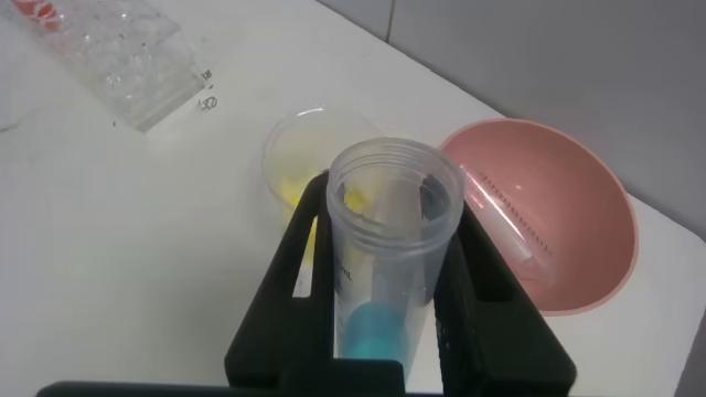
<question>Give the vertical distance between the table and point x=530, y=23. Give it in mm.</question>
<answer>100 mm.</answer>
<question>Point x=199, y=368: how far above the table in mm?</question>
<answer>0 mm.</answer>
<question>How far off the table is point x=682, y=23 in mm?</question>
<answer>147 mm.</answer>
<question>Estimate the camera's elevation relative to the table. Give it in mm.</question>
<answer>296 mm.</answer>
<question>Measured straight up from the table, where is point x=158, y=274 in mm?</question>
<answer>0 mm.</answer>
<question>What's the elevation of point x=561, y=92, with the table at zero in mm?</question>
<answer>58 mm.</answer>
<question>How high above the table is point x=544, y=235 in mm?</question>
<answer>25 mm.</answer>
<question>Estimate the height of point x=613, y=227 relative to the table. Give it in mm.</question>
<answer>63 mm.</answer>
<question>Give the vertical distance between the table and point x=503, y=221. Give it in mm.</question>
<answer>35 mm.</answer>
